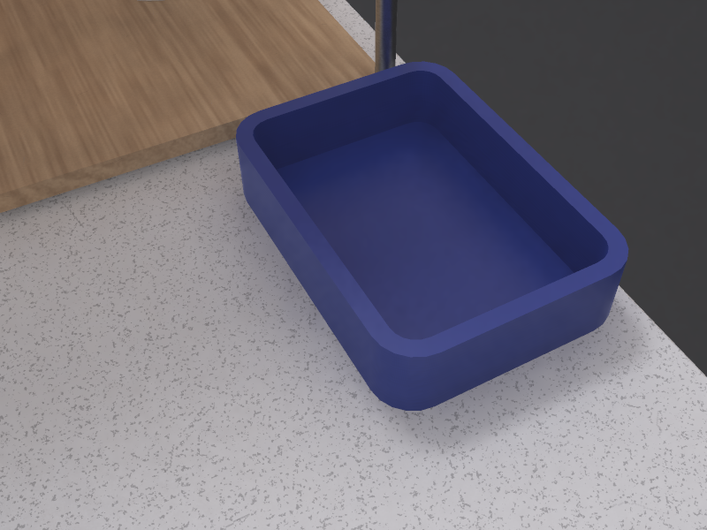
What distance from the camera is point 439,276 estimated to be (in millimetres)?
336

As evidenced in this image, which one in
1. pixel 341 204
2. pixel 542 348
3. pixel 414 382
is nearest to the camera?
pixel 414 382

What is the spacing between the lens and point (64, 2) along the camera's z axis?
457 mm

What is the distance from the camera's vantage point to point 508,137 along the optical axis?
1.143 feet

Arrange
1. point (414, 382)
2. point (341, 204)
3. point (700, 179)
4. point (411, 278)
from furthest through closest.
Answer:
point (700, 179)
point (341, 204)
point (411, 278)
point (414, 382)

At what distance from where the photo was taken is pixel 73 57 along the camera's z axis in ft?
1.386

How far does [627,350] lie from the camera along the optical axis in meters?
0.315

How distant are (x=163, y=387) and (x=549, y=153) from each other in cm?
116.9

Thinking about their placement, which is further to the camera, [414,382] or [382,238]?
[382,238]

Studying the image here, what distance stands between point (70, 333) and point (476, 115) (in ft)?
0.607

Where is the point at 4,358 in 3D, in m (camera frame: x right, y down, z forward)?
(-0.128, 0.034, 0.316)

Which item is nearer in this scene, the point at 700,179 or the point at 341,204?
the point at 341,204

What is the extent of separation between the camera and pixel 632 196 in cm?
131.7

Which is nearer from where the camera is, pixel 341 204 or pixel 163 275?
pixel 163 275

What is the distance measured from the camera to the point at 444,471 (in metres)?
0.283

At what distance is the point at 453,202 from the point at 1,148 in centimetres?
19.9

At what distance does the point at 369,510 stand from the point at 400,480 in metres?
0.014

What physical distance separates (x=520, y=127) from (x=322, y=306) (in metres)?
1.173

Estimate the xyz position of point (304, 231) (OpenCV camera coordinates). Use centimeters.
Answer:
(-1.8, -1.2, 31.4)

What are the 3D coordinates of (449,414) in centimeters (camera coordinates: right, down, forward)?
(3.3, 5.2, 29.7)

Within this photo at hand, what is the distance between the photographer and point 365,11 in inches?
66.09

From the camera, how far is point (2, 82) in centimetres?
40.9

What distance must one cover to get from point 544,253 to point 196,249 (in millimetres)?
141
